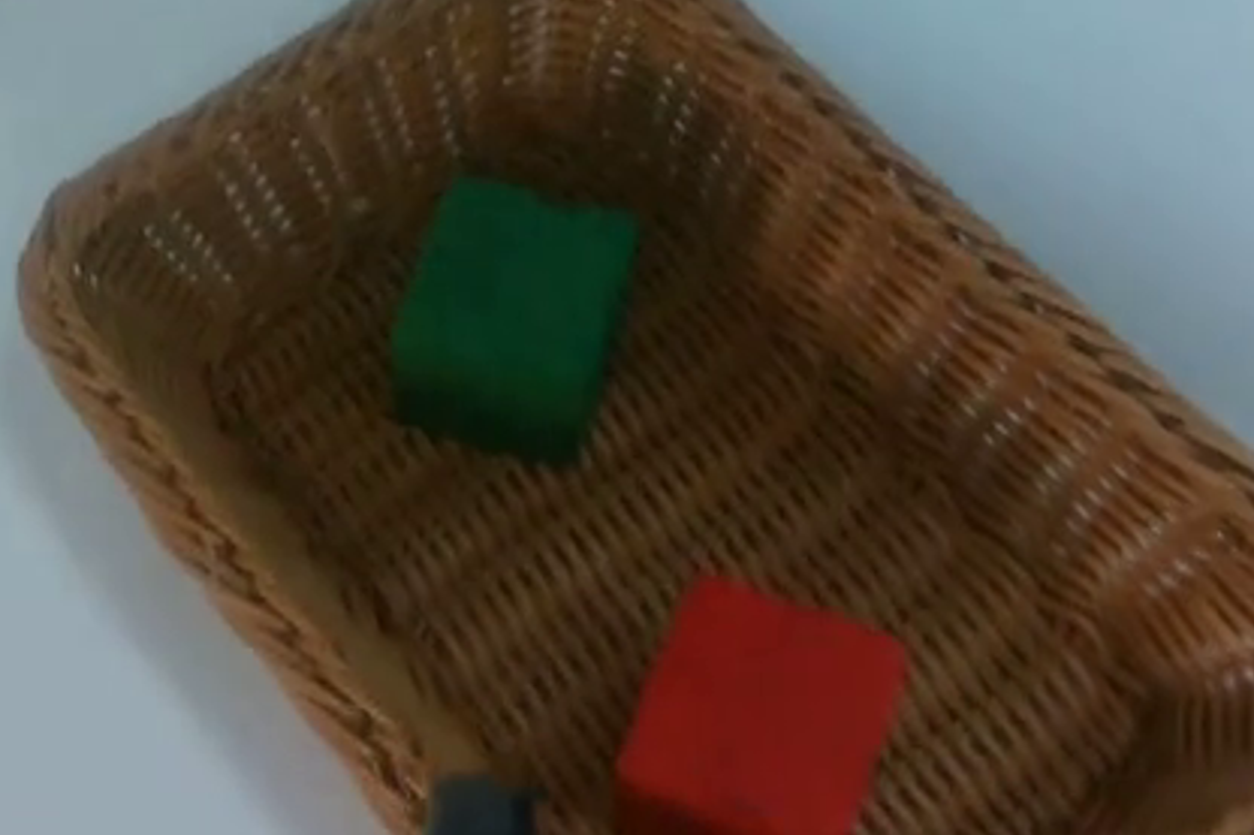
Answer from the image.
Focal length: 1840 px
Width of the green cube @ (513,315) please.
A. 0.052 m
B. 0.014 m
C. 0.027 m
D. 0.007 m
A
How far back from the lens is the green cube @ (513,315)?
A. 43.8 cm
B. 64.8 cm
A
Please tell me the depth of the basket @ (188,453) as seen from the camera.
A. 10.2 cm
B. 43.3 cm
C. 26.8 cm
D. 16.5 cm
B
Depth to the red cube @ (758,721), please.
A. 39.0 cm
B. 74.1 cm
A
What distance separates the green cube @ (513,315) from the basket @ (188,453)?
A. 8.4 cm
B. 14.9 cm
A
